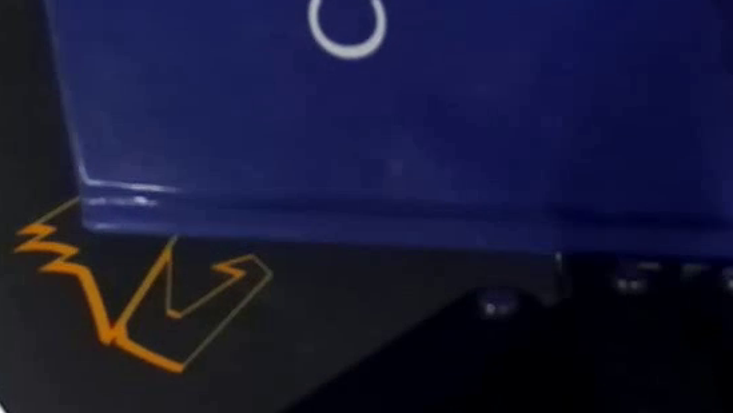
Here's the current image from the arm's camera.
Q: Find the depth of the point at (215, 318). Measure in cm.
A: 20.0
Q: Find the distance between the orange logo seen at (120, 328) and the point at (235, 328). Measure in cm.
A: 2.6
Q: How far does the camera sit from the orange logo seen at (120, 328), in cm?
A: 20.7
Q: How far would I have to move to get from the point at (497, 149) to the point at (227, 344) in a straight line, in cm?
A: 9.6
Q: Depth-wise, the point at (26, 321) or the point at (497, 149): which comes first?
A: point at (497, 149)
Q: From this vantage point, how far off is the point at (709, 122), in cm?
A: 12.0
